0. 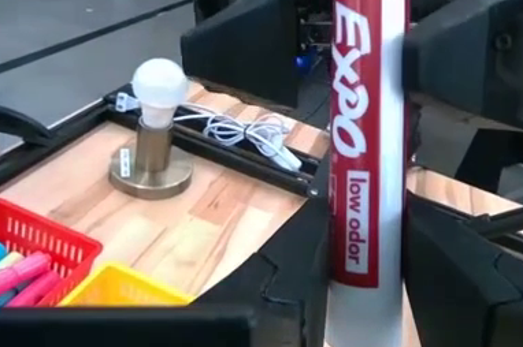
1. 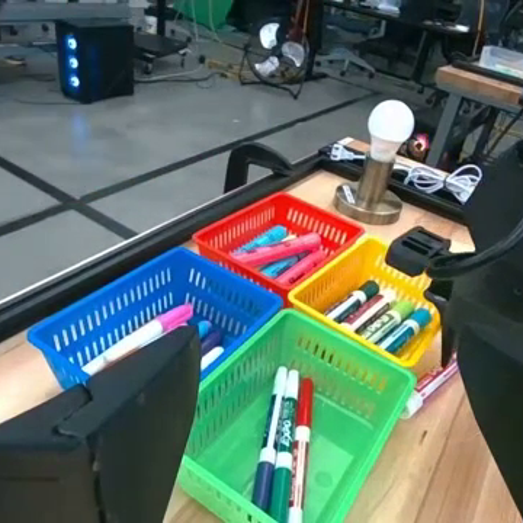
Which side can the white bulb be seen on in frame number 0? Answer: left
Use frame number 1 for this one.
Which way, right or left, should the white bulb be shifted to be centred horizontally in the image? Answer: left
